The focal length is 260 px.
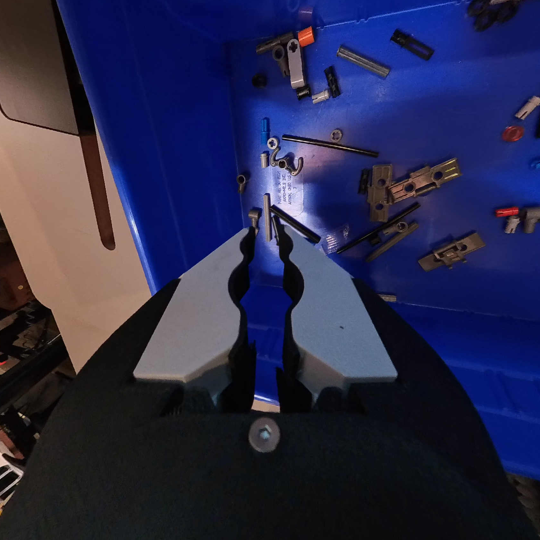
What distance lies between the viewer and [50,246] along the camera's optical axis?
1.056ft

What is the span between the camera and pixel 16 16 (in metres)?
0.188

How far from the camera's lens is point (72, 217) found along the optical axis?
0.284m

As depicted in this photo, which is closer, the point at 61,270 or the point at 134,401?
the point at 134,401

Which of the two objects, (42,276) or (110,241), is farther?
(42,276)

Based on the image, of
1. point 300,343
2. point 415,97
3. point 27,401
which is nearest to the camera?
point 300,343

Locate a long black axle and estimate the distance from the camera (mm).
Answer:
[330,145], 165 mm

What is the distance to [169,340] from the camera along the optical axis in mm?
73

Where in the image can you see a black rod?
(295, 223)

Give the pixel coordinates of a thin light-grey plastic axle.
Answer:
(267, 218)

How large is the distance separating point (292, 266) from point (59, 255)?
358mm

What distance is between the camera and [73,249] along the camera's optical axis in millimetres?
310

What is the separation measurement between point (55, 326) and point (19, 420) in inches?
24.76

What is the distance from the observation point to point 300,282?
95mm

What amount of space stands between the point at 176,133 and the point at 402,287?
19.0cm

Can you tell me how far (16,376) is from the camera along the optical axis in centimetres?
54.1

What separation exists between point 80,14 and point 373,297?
143 mm

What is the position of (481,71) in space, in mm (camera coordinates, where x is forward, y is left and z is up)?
(130, -111, 104)

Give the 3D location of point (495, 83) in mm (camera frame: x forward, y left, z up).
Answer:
(131, -118, 98)

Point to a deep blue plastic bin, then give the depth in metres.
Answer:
(165, 134), 0.128 metres

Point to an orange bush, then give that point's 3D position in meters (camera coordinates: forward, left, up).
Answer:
(306,36), at (0.137, -0.021, 0.132)

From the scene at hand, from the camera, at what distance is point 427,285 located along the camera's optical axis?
19.7 cm
